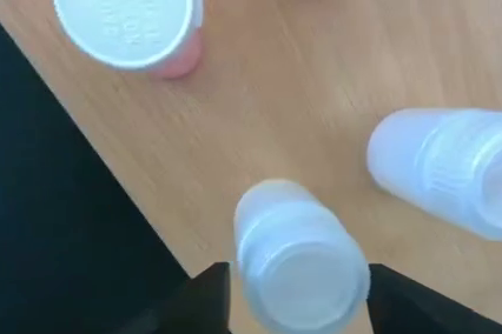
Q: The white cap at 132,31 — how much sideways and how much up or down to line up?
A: left by 3.7 cm, up by 6.4 cm
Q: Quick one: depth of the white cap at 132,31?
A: ~7.6 cm
